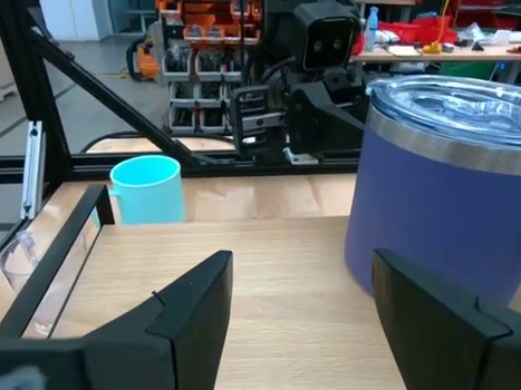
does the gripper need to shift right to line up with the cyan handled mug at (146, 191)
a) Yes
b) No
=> b
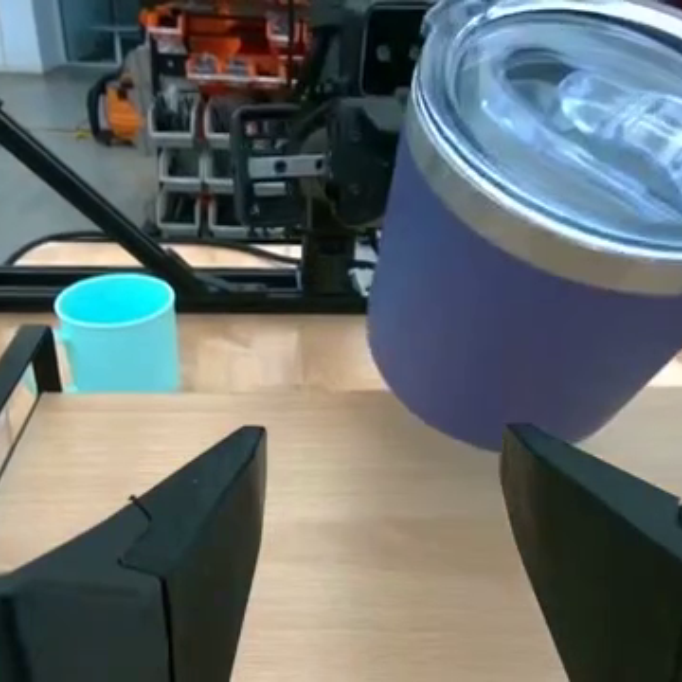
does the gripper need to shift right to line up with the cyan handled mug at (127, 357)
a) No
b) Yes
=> a
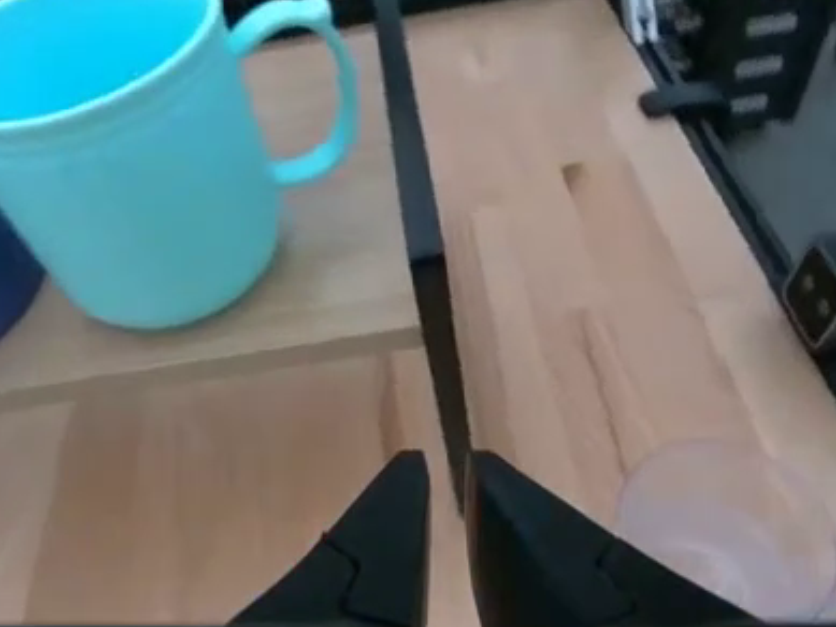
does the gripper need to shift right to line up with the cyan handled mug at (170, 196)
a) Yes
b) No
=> b
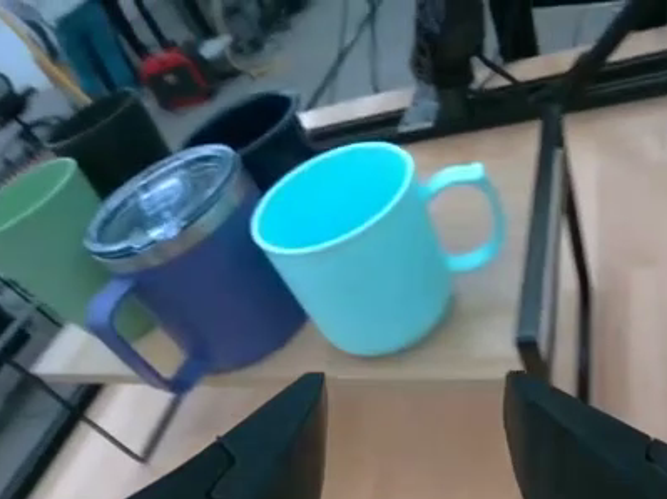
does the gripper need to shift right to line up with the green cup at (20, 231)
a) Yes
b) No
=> b
